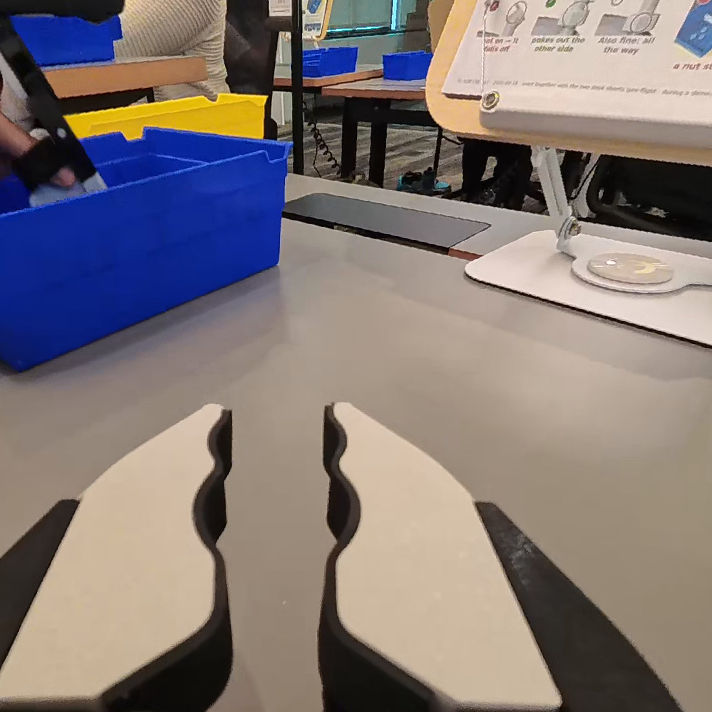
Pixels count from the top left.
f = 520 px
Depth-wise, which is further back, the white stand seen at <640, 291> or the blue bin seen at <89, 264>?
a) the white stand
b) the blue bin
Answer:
a
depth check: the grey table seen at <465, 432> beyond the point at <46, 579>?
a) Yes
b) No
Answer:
a
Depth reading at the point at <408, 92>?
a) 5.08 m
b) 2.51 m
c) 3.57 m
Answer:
b
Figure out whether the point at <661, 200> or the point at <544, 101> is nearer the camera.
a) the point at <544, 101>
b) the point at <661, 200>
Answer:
a
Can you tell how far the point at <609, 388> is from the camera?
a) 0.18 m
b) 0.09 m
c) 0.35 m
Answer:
c
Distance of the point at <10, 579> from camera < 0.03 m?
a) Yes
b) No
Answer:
b
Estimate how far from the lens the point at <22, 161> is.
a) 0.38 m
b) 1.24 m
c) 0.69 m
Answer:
a
